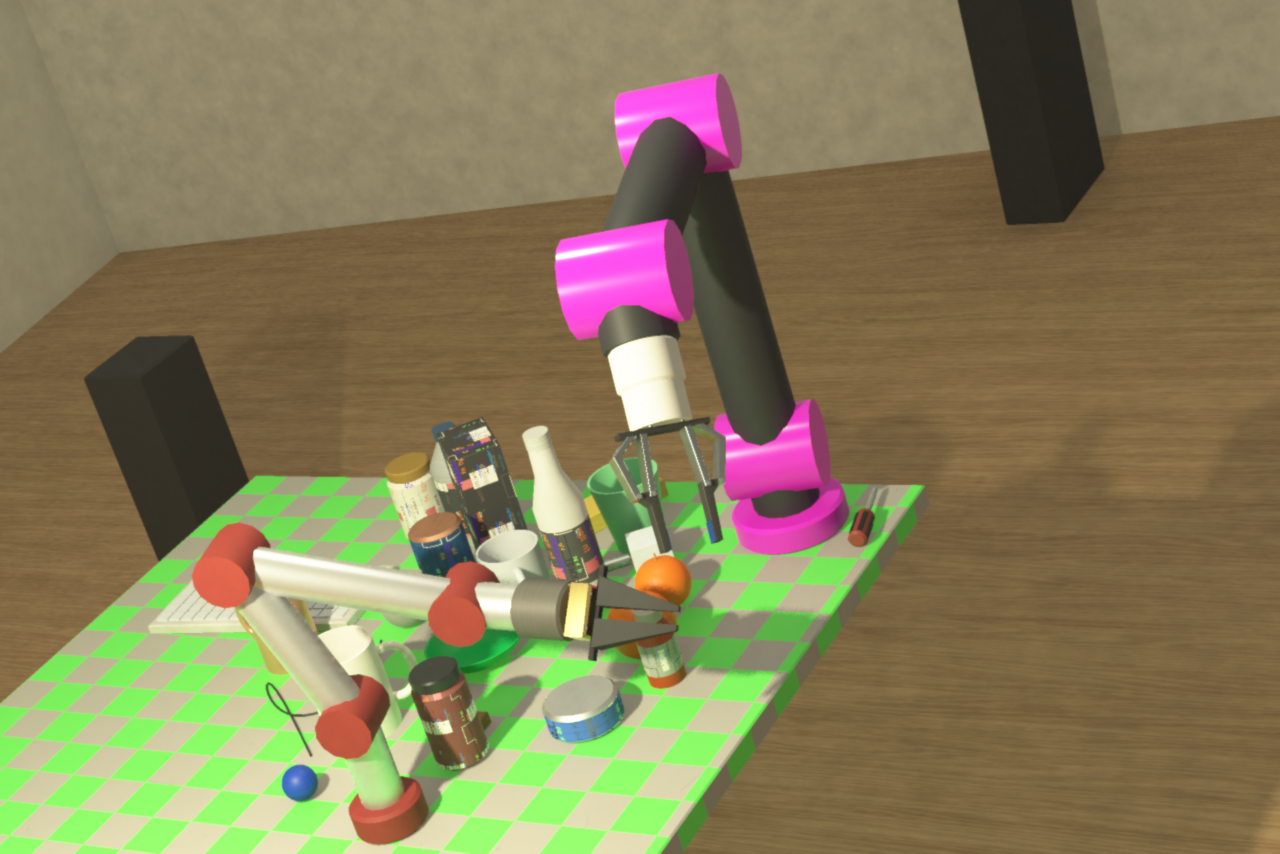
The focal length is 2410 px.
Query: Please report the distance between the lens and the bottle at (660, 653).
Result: 2.61m
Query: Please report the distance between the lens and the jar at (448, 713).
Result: 2.56m
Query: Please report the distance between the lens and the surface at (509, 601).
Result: 2.40m
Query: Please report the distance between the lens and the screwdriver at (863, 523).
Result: 2.79m
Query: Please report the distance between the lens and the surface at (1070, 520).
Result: 4.14m
